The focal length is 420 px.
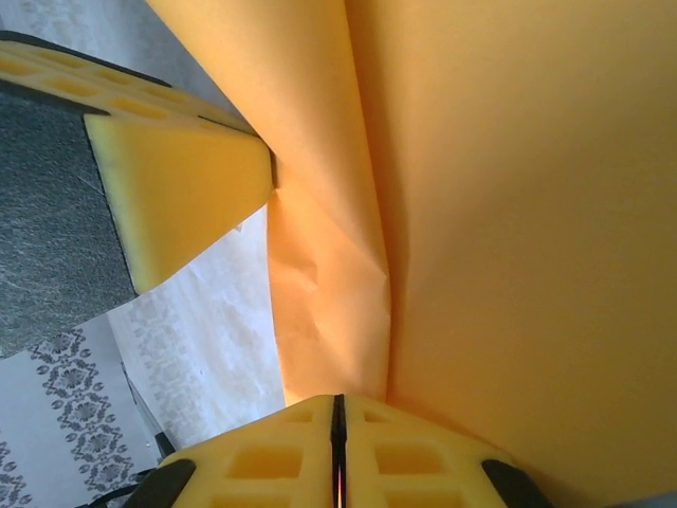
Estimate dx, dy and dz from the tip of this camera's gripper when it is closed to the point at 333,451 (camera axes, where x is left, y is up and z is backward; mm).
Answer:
(2, 0, 18)

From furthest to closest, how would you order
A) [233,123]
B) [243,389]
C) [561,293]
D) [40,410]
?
[40,410], [243,389], [233,123], [561,293]

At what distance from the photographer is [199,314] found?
200mm

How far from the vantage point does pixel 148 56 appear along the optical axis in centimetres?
14.9

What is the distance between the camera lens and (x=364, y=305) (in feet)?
0.271

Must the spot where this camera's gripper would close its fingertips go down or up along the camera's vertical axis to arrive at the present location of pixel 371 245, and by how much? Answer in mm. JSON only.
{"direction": "up", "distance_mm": 38}

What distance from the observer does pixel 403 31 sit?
6.1 centimetres

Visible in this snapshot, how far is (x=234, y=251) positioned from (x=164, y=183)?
0.064 metres

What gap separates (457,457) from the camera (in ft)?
0.210

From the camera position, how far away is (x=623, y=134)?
0.044m

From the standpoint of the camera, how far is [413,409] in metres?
0.086

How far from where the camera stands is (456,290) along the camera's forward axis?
2.66 inches

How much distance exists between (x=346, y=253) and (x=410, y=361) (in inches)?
0.97

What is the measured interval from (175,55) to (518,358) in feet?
0.425

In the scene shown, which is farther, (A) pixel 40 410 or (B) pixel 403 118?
(A) pixel 40 410

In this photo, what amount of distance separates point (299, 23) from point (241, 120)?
4.5 cm

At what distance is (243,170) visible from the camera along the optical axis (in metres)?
0.091

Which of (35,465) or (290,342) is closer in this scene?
(290,342)

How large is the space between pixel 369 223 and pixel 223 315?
0.112 m

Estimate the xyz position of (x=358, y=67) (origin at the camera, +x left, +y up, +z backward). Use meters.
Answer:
(-0.003, 0.032, -0.070)

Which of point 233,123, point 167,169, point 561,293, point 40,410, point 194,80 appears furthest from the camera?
point 40,410

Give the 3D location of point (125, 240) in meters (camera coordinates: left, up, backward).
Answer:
(0.040, 0.003, -0.077)

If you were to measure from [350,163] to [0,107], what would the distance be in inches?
2.13

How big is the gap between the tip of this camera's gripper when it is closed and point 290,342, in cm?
2.4

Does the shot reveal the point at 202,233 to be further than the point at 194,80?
No

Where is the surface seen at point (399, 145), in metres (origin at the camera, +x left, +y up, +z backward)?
(-0.010, 0.018, -0.068)

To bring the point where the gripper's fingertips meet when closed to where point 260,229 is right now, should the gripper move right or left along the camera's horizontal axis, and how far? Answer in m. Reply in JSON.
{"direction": "left", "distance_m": 0.023}
